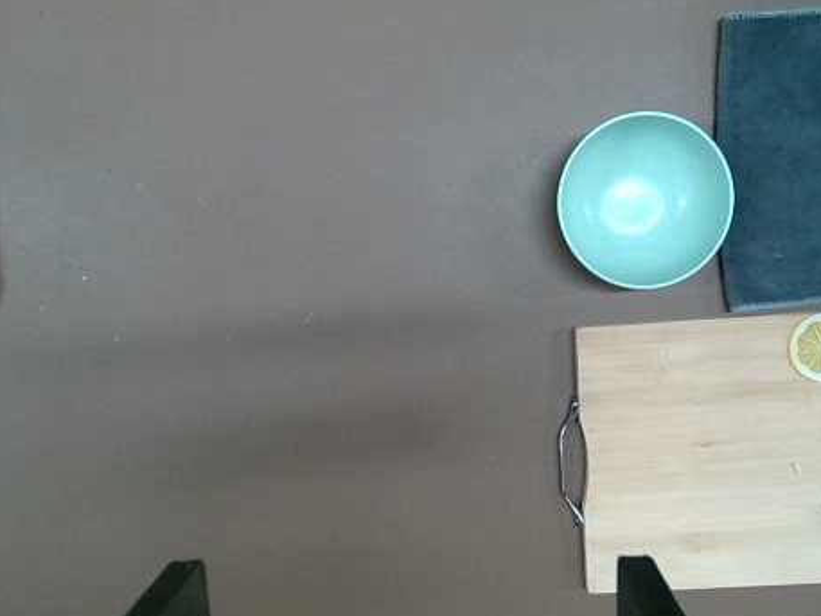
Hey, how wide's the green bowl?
Close to 133 mm.
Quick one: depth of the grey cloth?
Roughly 559 mm.
